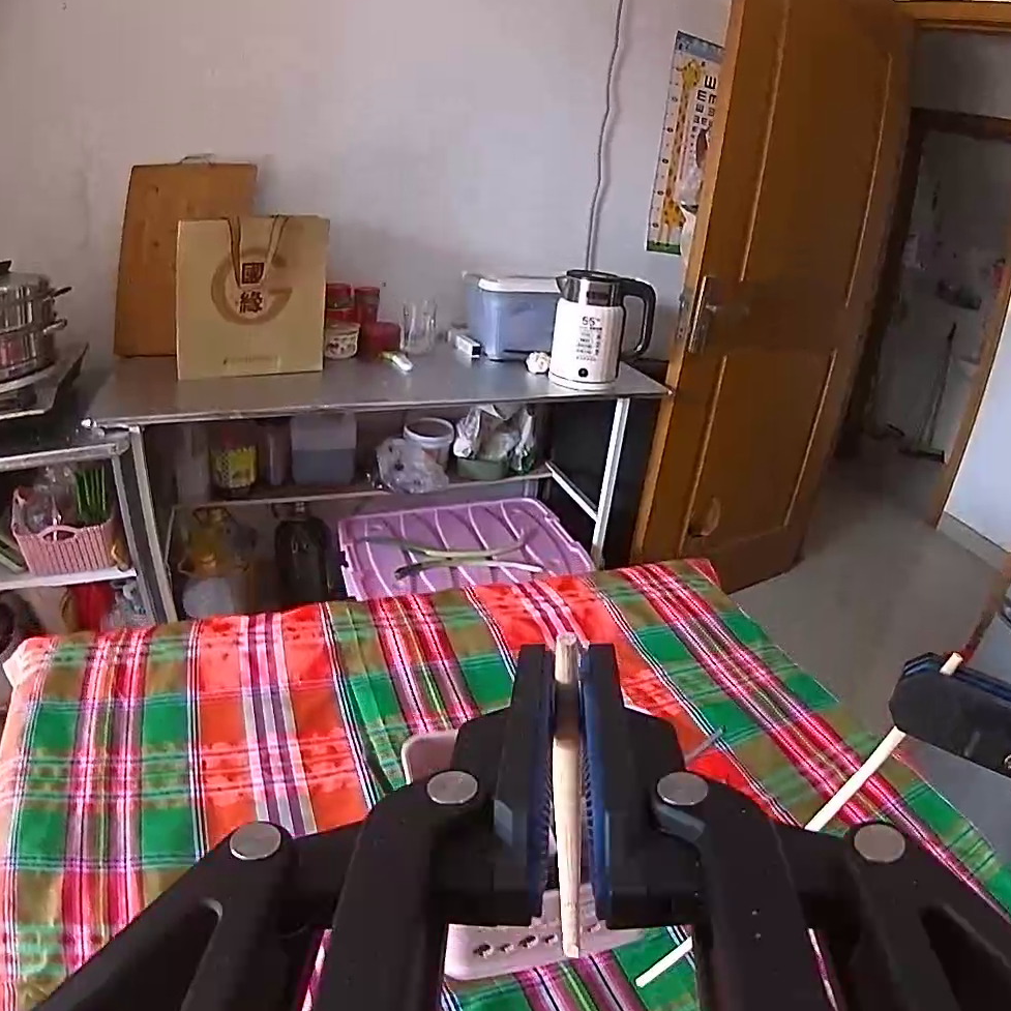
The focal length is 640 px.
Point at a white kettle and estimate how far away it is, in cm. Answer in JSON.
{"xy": [587, 350], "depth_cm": 128.4}
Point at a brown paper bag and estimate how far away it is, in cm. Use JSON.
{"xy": [247, 275], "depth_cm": 105.6}
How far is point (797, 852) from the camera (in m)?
0.07
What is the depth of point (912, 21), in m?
1.32
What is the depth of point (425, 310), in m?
1.45
